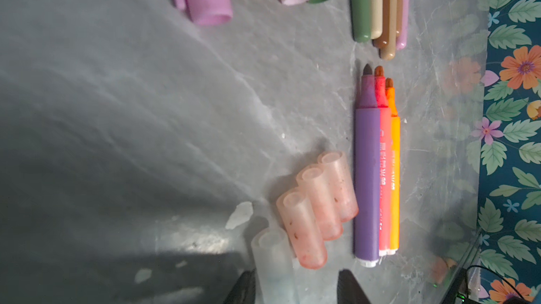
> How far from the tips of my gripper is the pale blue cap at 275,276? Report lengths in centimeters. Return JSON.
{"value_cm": 0.9}
